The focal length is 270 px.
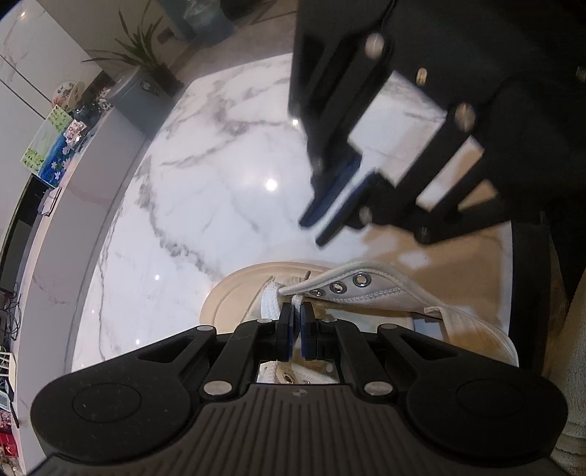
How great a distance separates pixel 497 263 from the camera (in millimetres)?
189

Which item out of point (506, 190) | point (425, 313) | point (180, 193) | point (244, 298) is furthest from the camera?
point (180, 193)

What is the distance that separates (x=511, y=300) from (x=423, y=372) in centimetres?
18.3

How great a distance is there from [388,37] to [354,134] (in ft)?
0.759

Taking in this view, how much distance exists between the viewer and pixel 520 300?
6.72 inches

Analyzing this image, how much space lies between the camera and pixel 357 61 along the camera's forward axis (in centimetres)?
8.2

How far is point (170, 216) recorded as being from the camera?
1.151 feet

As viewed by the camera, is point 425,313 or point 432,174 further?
point 425,313

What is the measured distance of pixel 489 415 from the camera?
0.039 metres

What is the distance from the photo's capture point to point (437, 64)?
2.56 inches

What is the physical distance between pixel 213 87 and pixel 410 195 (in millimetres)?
521

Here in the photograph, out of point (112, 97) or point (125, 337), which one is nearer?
point (125, 337)

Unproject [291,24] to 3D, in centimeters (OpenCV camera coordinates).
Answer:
(-4.0, -141.0, 134.4)

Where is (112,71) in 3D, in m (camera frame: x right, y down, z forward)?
(-1.160, -1.081, 1.157)

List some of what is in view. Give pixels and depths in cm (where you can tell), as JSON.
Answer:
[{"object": "potted plant", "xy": [139, 55], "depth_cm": 114.7}, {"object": "white lace", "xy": [269, 297]}, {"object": "grey curved counter", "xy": [73, 205], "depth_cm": 99.3}, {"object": "cream canvas shoe", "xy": [385, 289], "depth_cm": 14.5}, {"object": "marble table", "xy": [220, 183], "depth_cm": 33.7}]

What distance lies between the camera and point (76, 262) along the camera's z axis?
1.036m

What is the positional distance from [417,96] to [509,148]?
28.7 cm

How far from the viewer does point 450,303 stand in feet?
0.635
